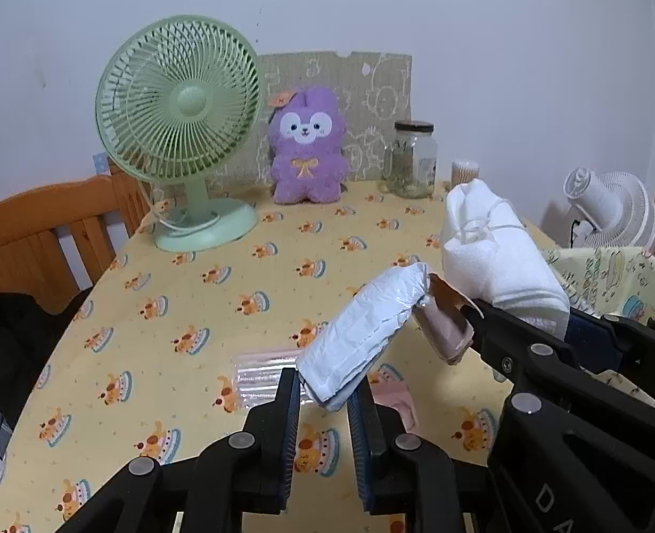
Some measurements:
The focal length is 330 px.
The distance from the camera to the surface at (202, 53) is 30 centimetres.
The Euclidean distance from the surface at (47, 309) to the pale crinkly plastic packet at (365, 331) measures 96 centimetres.
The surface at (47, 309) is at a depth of 65 centimetres.
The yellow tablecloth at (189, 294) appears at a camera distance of 35 centimetres.
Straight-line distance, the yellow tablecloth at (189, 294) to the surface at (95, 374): 14 centimetres.
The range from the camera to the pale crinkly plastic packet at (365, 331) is 10 centimetres.
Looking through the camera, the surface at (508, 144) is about 66 centimetres away.
